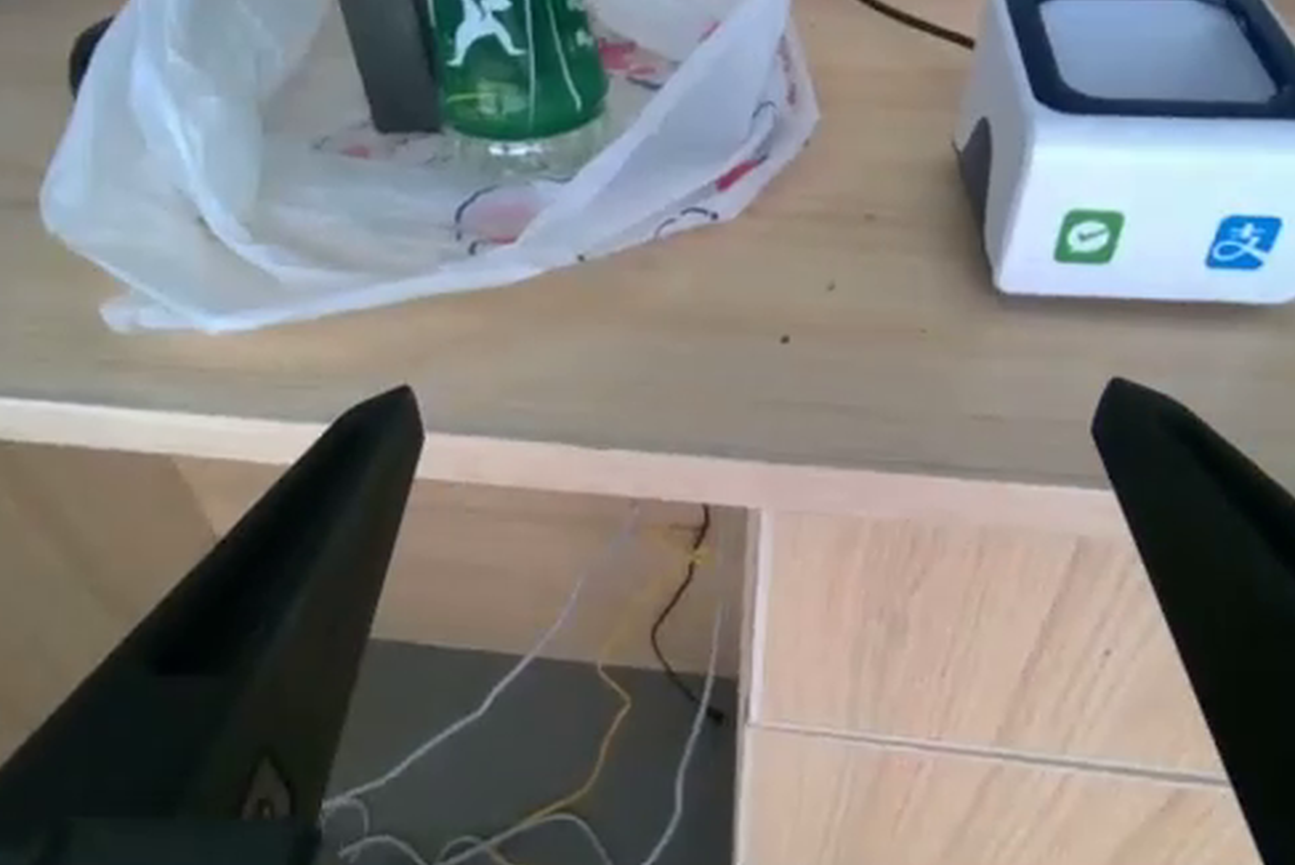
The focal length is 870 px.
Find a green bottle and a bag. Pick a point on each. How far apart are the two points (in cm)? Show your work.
Green bottle: at (525, 83), depth ≈ 27.8 cm
Bag: at (269, 216), depth ≈ 28.6 cm
Difference across the image ≈ 9.5 cm
Depth difference = 28.6 − 27.8 = 0.8 cm
Straight-line distance = √(difference across the image² + depth difference²) = √(9.5² + 0.8²) = 9.5 cm
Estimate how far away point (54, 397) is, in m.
0.263
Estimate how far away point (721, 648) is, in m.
1.208
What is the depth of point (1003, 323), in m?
0.271
